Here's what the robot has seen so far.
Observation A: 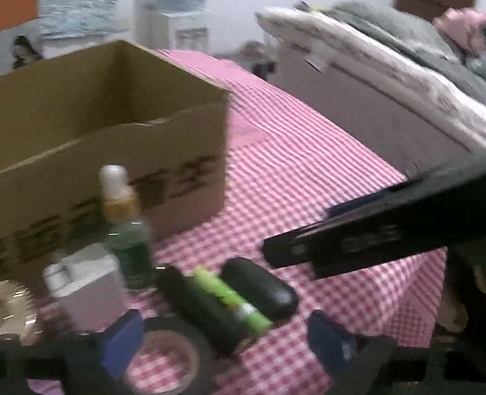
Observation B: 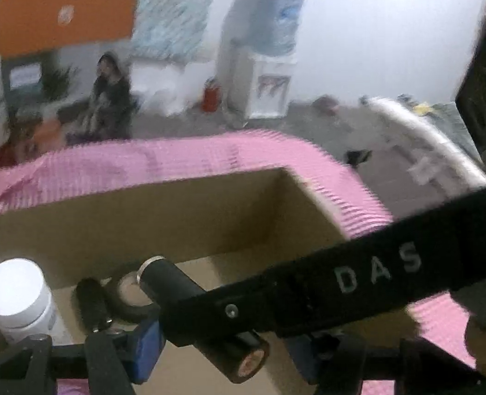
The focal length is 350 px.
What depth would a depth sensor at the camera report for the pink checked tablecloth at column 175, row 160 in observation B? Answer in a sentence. From the lens, the pink checked tablecloth at column 175, row 160 in observation B is about 52.2 cm away.
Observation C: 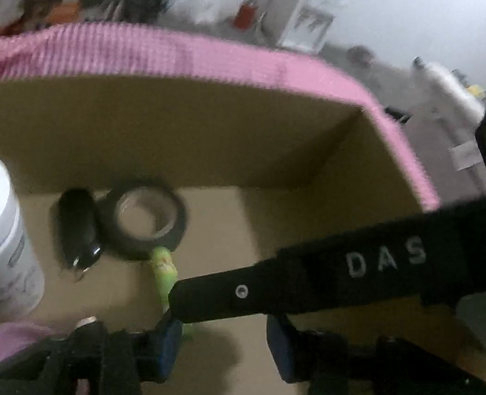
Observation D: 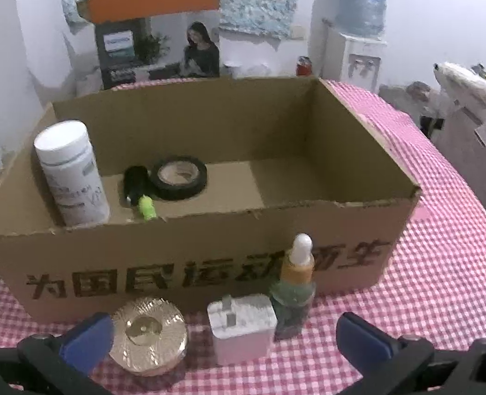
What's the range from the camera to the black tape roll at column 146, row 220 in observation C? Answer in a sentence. Seen from the camera, the black tape roll at column 146, row 220 in observation C lies at a depth of 25.9 cm.
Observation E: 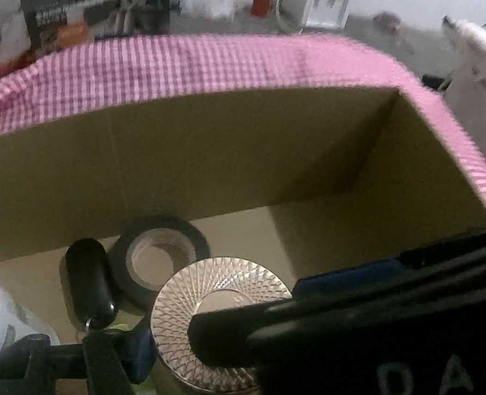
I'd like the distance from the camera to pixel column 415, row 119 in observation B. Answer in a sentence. The depth of pixel column 415, row 119 in observation B is 73.6 cm.
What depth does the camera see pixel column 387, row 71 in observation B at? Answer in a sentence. Along the camera's viewing axis, pixel column 387, row 71 in observation B is 226.5 cm out.
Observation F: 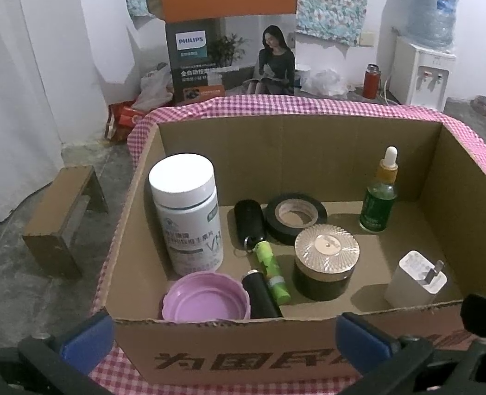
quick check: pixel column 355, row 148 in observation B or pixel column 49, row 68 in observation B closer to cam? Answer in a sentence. Of pixel column 355, row 148 in observation B and pixel column 49, row 68 in observation B, the one in front from the camera's view is pixel column 49, row 68 in observation B.
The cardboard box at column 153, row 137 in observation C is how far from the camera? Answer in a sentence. The depth of the cardboard box at column 153, row 137 in observation C is 24.0 cm.
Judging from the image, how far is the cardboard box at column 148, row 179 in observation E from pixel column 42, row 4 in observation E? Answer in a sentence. A string stretched from the cardboard box at column 148, row 179 in observation E to pixel column 42, row 4 in observation E would measure 90.7 cm.
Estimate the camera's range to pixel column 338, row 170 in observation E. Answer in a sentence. Pixel column 338, row 170 in observation E sits 26.1 cm from the camera.
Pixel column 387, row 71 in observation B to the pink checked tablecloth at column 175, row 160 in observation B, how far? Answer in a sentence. The segment joining pixel column 387, row 71 in observation B and the pink checked tablecloth at column 175, row 160 in observation B has a length of 227.5 cm.
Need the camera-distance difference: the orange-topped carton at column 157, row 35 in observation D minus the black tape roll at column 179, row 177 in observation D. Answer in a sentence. The range offset of the orange-topped carton at column 157, row 35 in observation D beyond the black tape roll at column 179, row 177 in observation D is 69.7 cm.
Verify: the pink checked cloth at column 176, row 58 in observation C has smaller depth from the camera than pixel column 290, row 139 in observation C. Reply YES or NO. NO
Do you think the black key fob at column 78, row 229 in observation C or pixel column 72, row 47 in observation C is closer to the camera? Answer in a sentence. Between the black key fob at column 78, row 229 in observation C and pixel column 72, row 47 in observation C, the lens is nearest to the black key fob at column 78, row 229 in observation C.
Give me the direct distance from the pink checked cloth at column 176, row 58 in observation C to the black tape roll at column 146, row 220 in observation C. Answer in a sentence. From the pink checked cloth at column 176, row 58 in observation C to the black tape roll at column 146, row 220 in observation C it is 23.0 cm.
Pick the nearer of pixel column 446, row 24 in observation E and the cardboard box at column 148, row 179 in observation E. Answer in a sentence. Weighing pixel column 446, row 24 in observation E against the cardboard box at column 148, row 179 in observation E for camera distance, the nearer is the cardboard box at column 148, row 179 in observation E.
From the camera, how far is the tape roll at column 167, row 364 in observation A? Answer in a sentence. The distance between the camera and the tape roll at column 167, row 364 in observation A comes out to 19.3 cm.
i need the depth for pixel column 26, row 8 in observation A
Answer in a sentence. Pixel column 26, row 8 in observation A is at a depth of 86.1 cm.
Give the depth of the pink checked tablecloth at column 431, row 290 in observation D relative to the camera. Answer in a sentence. The pink checked tablecloth at column 431, row 290 in observation D sits 29.0 cm from the camera.
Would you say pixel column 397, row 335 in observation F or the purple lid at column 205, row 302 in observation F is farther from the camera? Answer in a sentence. Of the two, pixel column 397, row 335 in observation F and the purple lid at column 205, row 302 in observation F, the farther is the purple lid at column 205, row 302 in observation F.
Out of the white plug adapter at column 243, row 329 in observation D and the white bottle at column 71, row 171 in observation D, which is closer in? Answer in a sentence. Between the white plug adapter at column 243, row 329 in observation D and the white bottle at column 71, row 171 in observation D, the one more in the foreground is the white plug adapter.
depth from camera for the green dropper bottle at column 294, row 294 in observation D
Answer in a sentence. Relative to the camera, the green dropper bottle at column 294, row 294 in observation D sits at a depth of 22.1 cm.
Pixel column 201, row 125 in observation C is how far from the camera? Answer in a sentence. Pixel column 201, row 125 in observation C lies at roughly 24.5 cm from the camera.
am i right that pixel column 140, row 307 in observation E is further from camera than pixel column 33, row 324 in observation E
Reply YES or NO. YES
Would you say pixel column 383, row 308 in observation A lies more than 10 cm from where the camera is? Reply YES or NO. YES
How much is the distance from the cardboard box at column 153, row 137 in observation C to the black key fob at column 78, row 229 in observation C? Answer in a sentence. In the real scene, the cardboard box at column 153, row 137 in observation C and the black key fob at column 78, row 229 in observation C are separated by 8.5 cm, point to point.
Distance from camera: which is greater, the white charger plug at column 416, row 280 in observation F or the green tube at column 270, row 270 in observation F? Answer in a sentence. Given the white charger plug at column 416, row 280 in observation F and the green tube at column 270, row 270 in observation F, the farther one from the lens is the green tube.
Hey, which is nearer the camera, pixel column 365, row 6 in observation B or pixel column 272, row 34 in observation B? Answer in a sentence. Comparing how far pixel column 365, row 6 in observation B and pixel column 272, row 34 in observation B are from the camera, the nearer is pixel column 272, row 34 in observation B.
